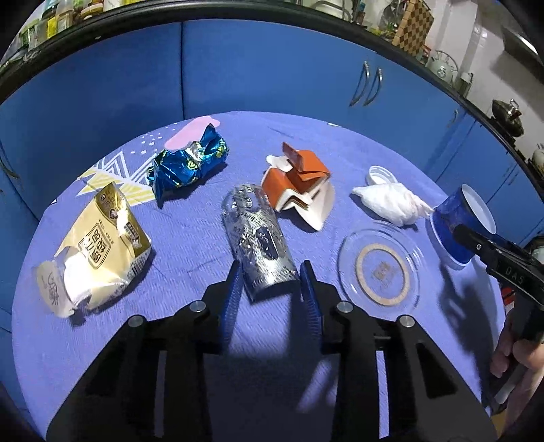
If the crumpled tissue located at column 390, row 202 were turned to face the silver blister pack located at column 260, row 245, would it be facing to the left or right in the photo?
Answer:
Left.
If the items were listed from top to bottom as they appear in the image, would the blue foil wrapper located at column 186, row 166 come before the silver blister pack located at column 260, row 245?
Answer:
Yes.
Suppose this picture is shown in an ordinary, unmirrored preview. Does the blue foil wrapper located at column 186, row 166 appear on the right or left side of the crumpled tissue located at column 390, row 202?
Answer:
Left.
